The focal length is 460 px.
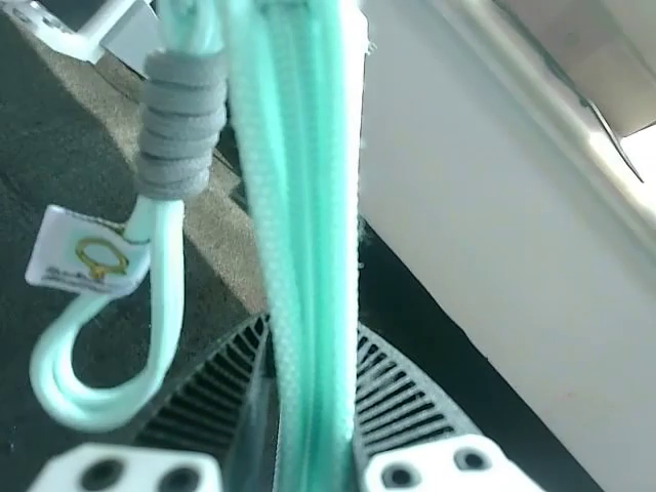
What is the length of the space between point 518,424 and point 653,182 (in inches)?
12.59

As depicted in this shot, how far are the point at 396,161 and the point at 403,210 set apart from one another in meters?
0.061

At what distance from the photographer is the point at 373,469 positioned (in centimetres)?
7.7

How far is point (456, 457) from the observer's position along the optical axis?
0.078 metres

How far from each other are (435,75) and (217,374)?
1.385 ft

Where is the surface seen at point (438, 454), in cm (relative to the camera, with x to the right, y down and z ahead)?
(1.9, 3.6, 7.8)

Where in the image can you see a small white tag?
[87,262]

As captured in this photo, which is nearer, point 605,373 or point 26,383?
point 26,383

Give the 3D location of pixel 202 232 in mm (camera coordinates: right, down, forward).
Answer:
(-127, -7, 496)

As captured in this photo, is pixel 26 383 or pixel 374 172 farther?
pixel 374 172

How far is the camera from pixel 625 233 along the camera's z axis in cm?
44.7

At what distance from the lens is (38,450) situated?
32.5 cm

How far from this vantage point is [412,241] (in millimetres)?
562

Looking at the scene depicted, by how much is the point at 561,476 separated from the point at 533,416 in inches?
2.83

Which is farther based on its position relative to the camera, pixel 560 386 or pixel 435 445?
pixel 560 386

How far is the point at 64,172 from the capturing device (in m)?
0.453

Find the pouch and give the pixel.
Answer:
[302, 205]

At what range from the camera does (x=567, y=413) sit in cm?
58.6

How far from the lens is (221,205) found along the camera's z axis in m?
0.530
